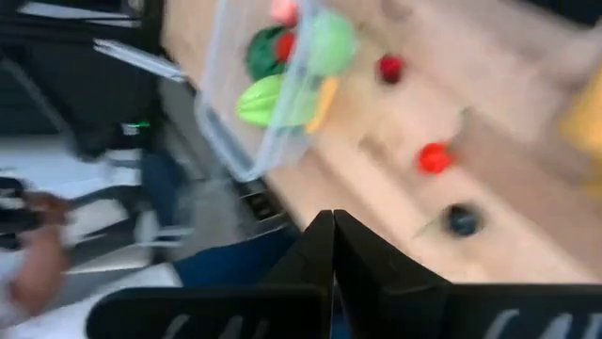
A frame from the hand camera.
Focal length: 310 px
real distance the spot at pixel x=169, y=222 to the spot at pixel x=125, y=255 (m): 0.277
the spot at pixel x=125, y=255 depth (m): 1.615
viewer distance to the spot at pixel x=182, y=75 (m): 0.546
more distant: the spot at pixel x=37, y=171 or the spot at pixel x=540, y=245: spot at pixel x=37, y=171
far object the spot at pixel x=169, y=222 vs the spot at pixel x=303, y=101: spot at pixel x=169, y=222
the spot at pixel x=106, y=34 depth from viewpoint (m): 0.529
